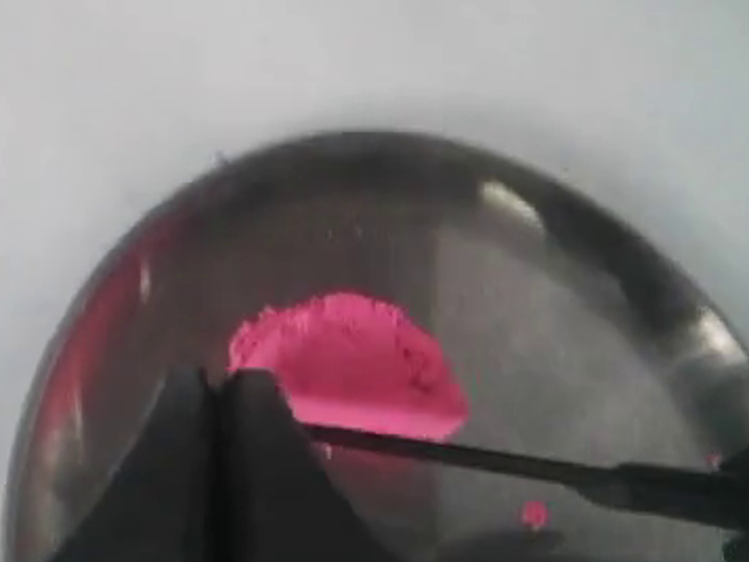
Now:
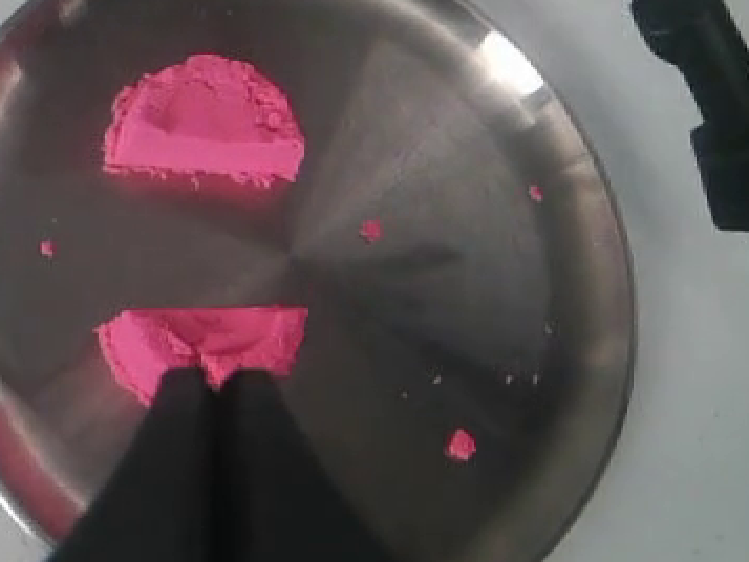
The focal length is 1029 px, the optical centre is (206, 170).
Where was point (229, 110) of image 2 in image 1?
[379, 370]
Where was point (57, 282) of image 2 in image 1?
out of view
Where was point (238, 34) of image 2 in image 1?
[375, 263]
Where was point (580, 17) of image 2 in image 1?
out of view
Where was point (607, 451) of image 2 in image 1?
out of view
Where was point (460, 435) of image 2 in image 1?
out of view
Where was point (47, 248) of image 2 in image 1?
hidden
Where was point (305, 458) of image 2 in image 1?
on the gripper
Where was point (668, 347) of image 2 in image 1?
out of view
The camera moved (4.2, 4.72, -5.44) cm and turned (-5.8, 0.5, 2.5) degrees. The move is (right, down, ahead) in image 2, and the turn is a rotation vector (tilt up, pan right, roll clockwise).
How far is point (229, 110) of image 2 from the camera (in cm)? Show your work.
In image 1: (379, 370)
Lens distortion: small
Corrected for the turn = (379, 370) rotated by (5.8, -0.5, -2.5) degrees = (374, 256)
Shift in y = 256 − 110 = 146 px
Pixels from centre = 256 − 170 = 86 px
Depth = (focal length × move down − pixels from centre × move ahead) / shift = (1029 × 4.72 − 86 × (-5.44)) / 146 = (4856.88 − (-467.84)) / 146 = 5324.72 / 146 = 36.5 cm
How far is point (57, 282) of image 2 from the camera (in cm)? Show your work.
In image 1: out of view, so can't triangulate
Depth by eye ≈ 35.2 cm
